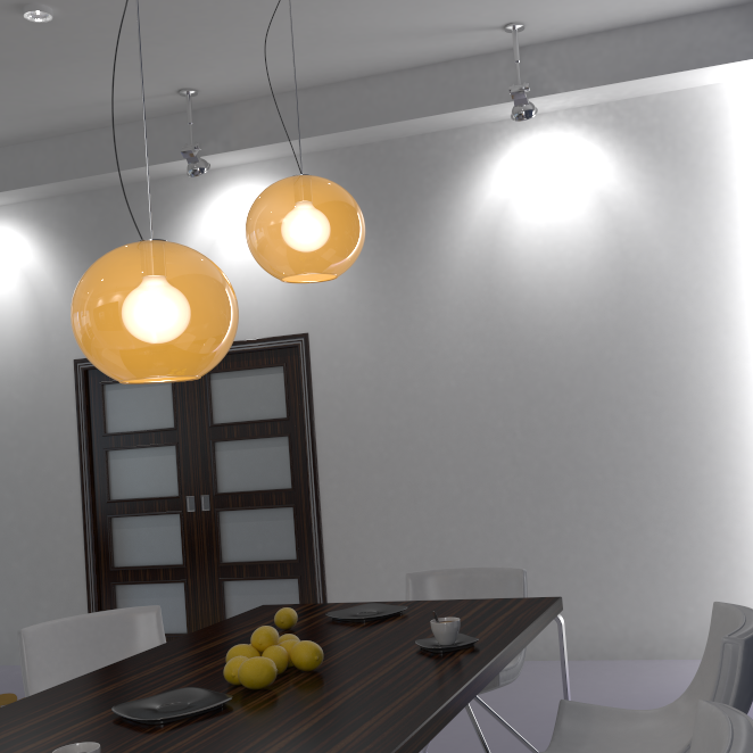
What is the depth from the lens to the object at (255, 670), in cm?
243.0
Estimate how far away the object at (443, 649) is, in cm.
274.5
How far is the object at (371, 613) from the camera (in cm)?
332.6
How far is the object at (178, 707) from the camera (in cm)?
229.5
